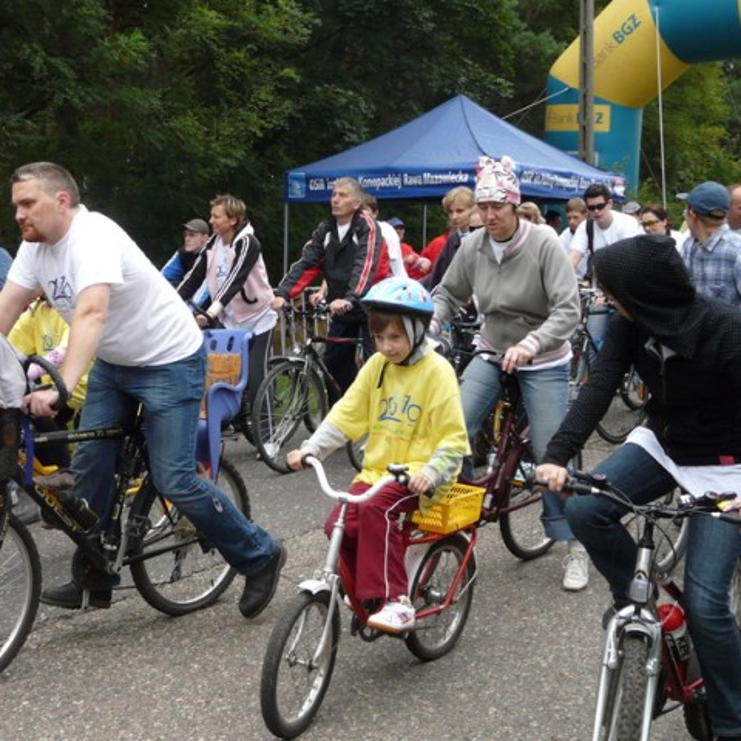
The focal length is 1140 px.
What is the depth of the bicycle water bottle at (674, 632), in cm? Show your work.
Edges: (669, 603), (681, 661)
True span: about 17.6 cm
Apparent span = sqrt((681 - 669)^2 + (661 - 603)^2) = 59 px
Distance from the camera = focal length * true span / apparent span = 1140 * 17.6 / 59 = 340.1 cm
